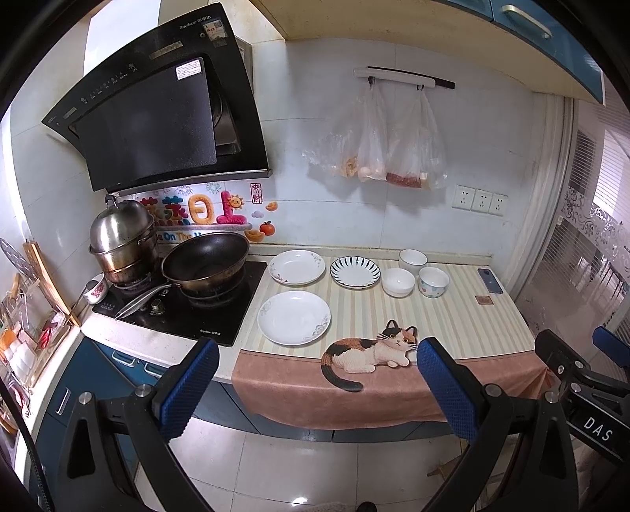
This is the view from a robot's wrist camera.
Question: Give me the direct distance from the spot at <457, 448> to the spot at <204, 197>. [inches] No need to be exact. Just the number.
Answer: 70

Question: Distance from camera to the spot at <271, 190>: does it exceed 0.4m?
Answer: Yep.

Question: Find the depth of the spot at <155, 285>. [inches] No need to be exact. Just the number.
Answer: 32

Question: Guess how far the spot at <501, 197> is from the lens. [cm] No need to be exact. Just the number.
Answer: 75

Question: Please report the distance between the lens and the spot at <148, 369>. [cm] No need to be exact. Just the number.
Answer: 61

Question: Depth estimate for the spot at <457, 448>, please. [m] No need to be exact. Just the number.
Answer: 0.88

